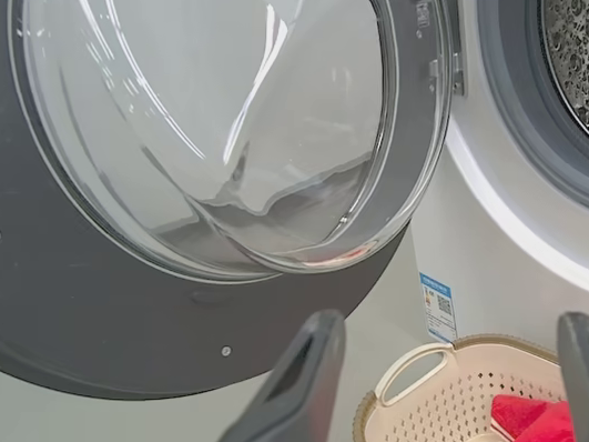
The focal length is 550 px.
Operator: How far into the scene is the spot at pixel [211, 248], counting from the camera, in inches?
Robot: 14.9
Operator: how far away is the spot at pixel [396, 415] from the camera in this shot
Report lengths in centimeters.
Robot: 52.7
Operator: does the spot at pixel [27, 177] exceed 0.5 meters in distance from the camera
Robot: nope
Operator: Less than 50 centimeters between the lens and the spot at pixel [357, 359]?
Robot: nope
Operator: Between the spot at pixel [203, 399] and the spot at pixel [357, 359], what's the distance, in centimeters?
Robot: 23.3
